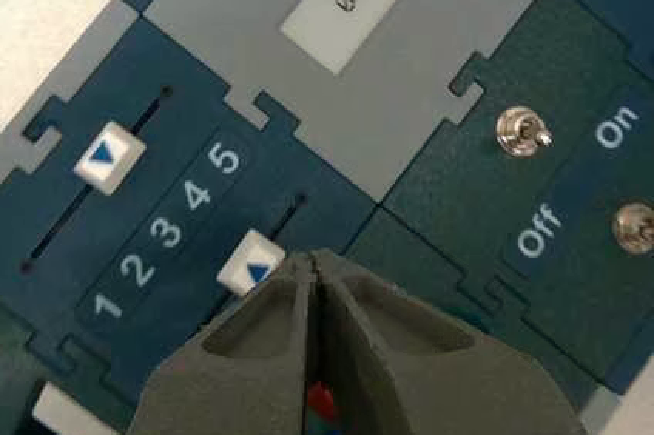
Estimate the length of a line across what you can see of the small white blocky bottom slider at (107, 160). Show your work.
Actual span ≈ 1.9 cm
Endpoints: (91, 184), (129, 131)
Span in the image = √((129 - 91)² + (184 - 131)²) = 65 px
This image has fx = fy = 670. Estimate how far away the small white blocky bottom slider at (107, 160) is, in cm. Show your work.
Distance from the camera = focal length × actual span / span in the image = 670 × 1.9 / 65 = 19.6 cm
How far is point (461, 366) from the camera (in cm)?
8.4
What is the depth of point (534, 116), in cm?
22.5
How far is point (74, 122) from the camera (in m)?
0.211
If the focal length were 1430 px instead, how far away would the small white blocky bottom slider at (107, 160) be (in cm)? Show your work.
Distance from the camera = focal length × actual span / span in the image = 1430 × 1.9 / 65 = 41.8 cm
